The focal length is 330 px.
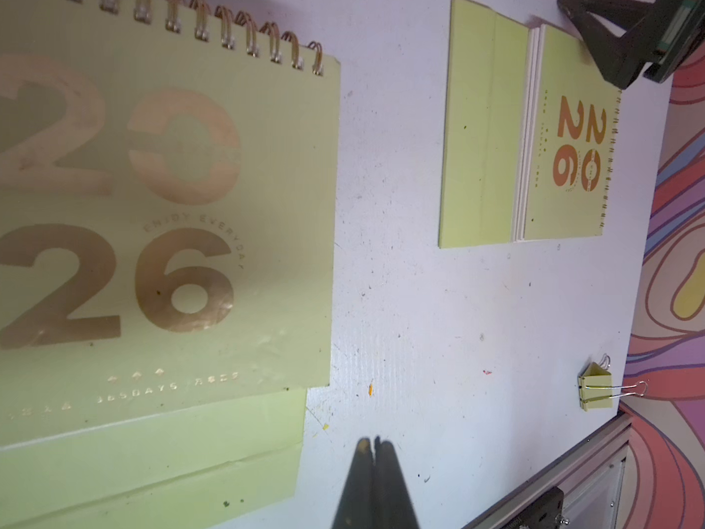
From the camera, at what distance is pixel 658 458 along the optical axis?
18.68 inches

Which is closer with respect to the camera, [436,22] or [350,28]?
[350,28]

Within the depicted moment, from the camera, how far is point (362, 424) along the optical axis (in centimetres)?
23.3

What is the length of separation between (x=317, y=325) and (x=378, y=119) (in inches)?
4.81

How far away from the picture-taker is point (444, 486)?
289 mm

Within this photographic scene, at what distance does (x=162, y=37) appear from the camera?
0.366ft

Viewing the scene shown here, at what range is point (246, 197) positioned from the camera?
0.131m

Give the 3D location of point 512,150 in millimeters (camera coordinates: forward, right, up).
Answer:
(258, 126, 83)

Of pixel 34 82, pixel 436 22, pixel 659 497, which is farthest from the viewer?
pixel 659 497

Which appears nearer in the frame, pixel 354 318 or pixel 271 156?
pixel 271 156

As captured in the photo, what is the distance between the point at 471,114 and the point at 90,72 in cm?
21.2

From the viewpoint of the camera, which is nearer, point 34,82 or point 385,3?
point 34,82

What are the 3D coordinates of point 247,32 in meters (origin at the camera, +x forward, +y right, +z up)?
(0.124, -0.038, 0.078)

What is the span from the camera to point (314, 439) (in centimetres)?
21.5

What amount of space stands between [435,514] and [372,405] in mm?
142

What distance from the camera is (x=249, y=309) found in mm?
136

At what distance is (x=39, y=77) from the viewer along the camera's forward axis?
9.9 centimetres

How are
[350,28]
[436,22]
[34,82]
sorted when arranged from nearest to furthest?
[34,82], [350,28], [436,22]

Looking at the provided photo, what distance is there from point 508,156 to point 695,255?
1.233ft

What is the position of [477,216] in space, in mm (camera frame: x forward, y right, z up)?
(252, 96, 34)

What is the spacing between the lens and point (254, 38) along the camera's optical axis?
0.125m

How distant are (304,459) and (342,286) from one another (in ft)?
0.354

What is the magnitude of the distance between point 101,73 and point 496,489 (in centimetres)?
42.0
